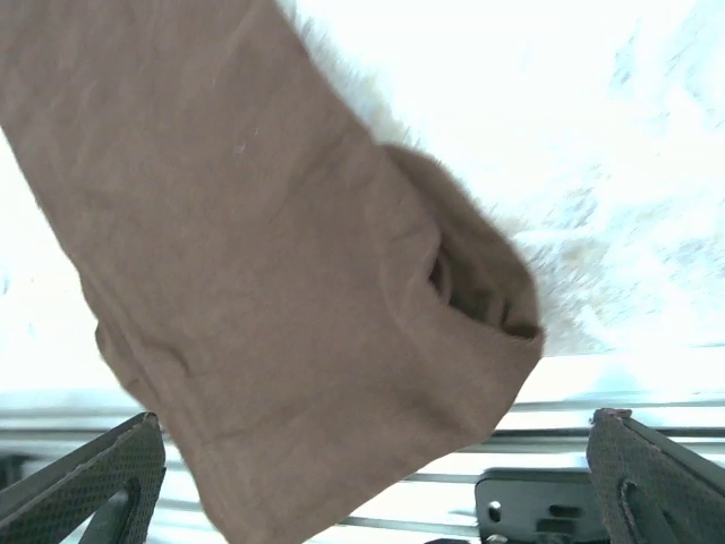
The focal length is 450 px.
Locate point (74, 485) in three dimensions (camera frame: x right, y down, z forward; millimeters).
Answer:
(-45, 32, 67)

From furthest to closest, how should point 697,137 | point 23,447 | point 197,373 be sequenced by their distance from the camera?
point 23,447
point 197,373
point 697,137

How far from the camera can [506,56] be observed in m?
0.23

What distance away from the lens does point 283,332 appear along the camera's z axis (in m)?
0.27

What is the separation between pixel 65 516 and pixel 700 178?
24.8 centimetres

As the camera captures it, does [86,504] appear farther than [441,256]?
No

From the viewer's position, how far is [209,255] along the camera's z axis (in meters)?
0.28

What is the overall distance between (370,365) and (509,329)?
0.08 meters

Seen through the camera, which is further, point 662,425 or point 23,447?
point 23,447

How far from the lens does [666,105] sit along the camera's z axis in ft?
0.66

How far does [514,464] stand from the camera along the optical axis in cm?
23.2

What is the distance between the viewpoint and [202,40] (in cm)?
27.7

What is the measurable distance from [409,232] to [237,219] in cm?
10.9

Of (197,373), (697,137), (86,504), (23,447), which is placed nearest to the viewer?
(86,504)

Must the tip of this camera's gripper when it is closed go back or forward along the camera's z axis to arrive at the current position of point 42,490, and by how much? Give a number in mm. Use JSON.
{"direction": "back", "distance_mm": 32}

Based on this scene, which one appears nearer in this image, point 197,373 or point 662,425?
point 662,425

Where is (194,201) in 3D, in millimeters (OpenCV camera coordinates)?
(-110, -46, 282)

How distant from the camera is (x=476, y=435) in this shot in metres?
0.21

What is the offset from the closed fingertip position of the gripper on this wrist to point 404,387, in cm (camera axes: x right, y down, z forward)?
(1.8, 2.5, 14.1)

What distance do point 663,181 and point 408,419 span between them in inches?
6.60

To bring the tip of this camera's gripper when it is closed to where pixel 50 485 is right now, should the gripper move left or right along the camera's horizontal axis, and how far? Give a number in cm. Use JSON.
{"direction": "left", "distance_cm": 4.8}

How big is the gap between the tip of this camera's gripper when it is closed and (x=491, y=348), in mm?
121

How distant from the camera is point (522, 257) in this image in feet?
0.74

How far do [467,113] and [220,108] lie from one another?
5.76 inches

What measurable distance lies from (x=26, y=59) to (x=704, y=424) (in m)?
0.49

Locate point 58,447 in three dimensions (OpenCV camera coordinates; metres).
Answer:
(-0.265, 0.149, 0.378)

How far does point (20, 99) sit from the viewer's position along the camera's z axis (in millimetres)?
342
